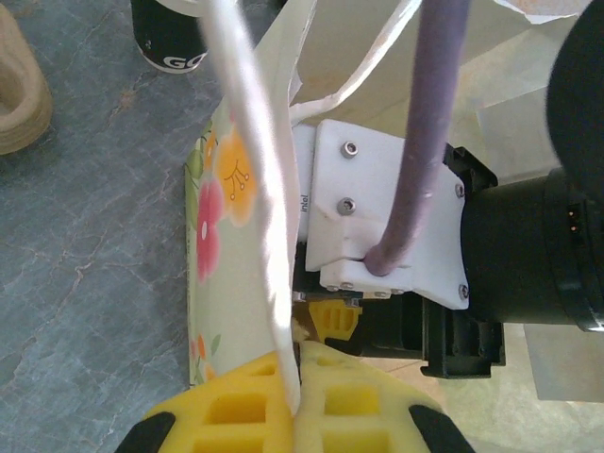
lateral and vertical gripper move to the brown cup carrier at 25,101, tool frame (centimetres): left: 17.2, then up: 4.3
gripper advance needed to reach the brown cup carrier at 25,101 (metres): 0.167
